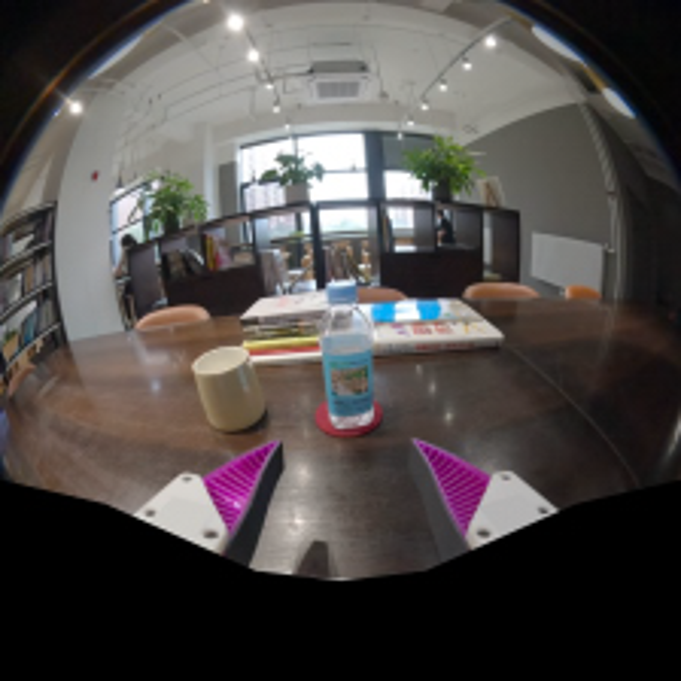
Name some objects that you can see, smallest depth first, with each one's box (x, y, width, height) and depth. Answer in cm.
plastic water bottle: [319, 280, 55, 149], 27.1 cm
beige ceramic cup: [192, 347, 72, 85], 30.8 cm
red round coaster: [316, 401, 67, 37], 33.3 cm
book: [374, 319, 131, 37], 50.0 cm
book: [243, 322, 76, 18], 52.8 cm
book: [240, 292, 88, 33], 57.8 cm
book: [359, 298, 124, 24], 64.4 cm
orange chair: [462, 283, 79, 18], 89.4 cm
orange chair: [134, 304, 76, 27], 90.6 cm
orange chair: [359, 286, 48, 18], 91.5 cm
green potted plant: [128, 170, 79, 70], 141.0 cm
green potted plant: [404, 137, 79, 64], 144.7 cm
green potted plant: [258, 152, 67, 52], 151.4 cm

